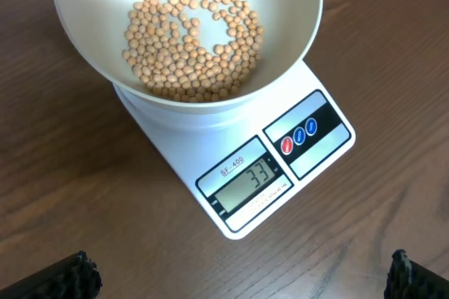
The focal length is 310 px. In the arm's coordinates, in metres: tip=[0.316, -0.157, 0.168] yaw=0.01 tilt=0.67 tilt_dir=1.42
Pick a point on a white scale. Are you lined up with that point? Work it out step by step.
White scale: at (247, 153)
Where the gripper would land if lowered straight down: (217, 246)
Offset right in the image ≈ 0.023 m
Offset up in the image ≈ 0.079 m
Image right, in the arm's axes = (cos(yaw), sin(yaw)) = (cos(0.01), sin(0.01)) = (1.000, 0.010)
Image up, in the arm's axes = (-sin(yaw), cos(yaw)) = (-0.010, 1.000)
Move = offset right × image right + offset up × image up = 0.023 × (1.000, 0.010) + 0.079 × (-0.010, 1.000) = (0.022, 0.079) m
New position = tip + move = (0.316, -0.157) + (0.022, 0.079) = (0.338, -0.078) m
Distance to move = √(0.022² + 0.079²) = 0.082 m
Lined up (within 0.02 m)? 0.082 ≥ 0.02, so no
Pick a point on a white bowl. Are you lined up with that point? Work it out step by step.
White bowl: at (94, 19)
Where the gripper would land if lowered straight down: (217, 246)
Offset right in the image ≈ -0.091 m
Offset up in the image ≈ 0.154 m
Image right, in the arm's axes = (cos(yaw), sin(yaw)) = (cos(0.01), sin(0.01)) = (1.000, 0.010)
Image up, in the arm's axes = (-sin(yaw), cos(yaw)) = (-0.010, 1.000)
Move = offset right × image right + offset up × image up = -0.091 × (1.000, 0.010) + 0.154 × (-0.010, 1.000) = (-0.093, 0.153) m
New position = tip + move = (0.316, -0.157) + (-0.093, 0.153) = (0.223, -0.004) m
Distance to move = √((-0.093)² + 0.153²) = 0.179 m
Lined up (within 0.02 m)? 0.179 ≥ 0.02, so no
